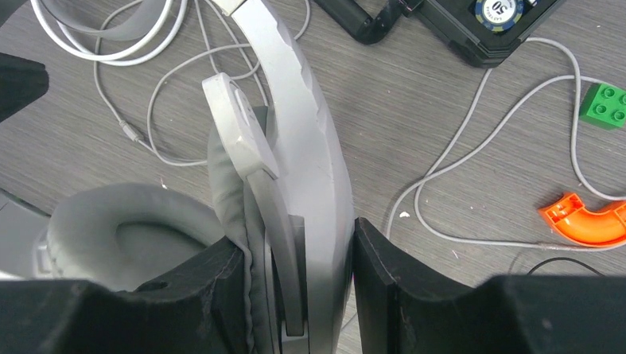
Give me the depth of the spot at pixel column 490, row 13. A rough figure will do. I'd estimate 12 in.
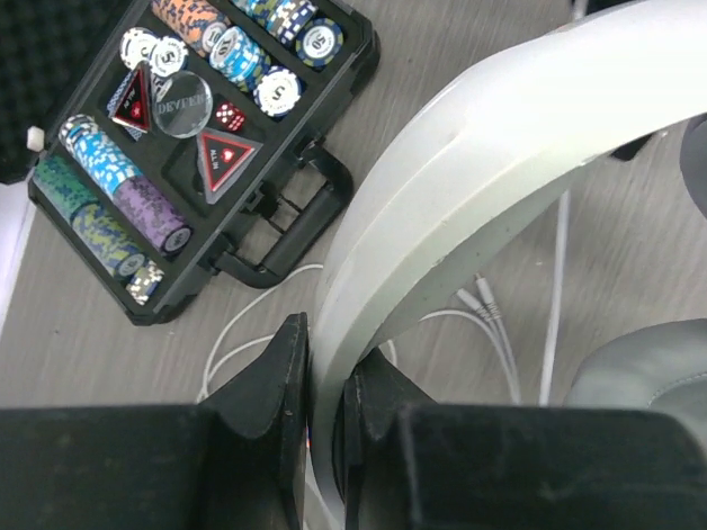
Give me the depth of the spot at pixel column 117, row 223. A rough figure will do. I'd estimate 18 in.
